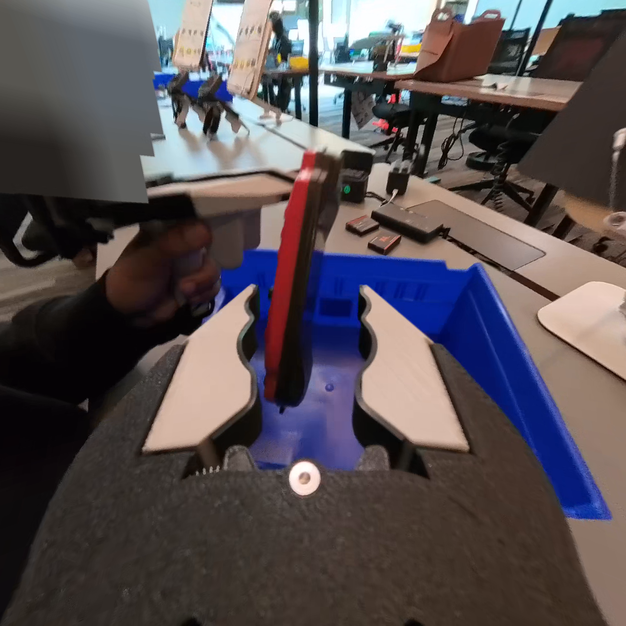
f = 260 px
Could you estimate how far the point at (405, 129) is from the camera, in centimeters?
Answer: ~318.6 cm
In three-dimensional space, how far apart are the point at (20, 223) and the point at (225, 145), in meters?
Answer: ~0.745 m
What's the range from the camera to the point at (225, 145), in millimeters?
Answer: ~885 mm
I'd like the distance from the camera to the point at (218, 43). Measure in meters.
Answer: ~4.174 m
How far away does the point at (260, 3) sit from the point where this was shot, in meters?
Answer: ~0.948 m
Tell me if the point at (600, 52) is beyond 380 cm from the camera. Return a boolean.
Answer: false
